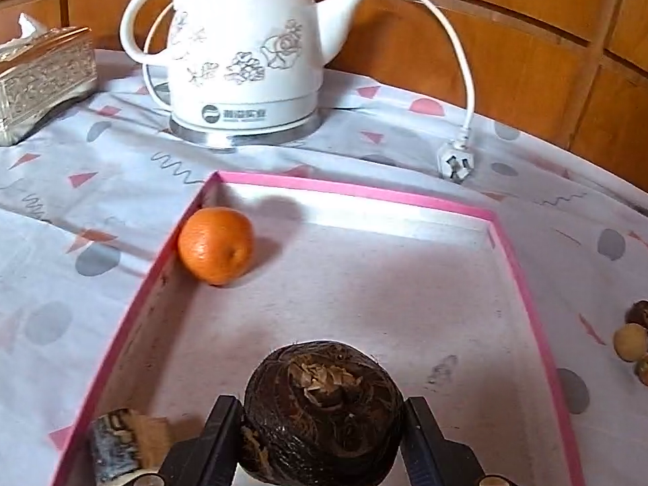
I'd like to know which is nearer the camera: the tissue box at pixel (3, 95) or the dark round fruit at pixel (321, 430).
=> the dark round fruit
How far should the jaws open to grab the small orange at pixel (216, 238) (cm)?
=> 3.8 cm
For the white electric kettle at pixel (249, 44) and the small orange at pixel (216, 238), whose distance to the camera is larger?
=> the white electric kettle
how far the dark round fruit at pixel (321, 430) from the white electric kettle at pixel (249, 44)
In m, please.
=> 0.299 m
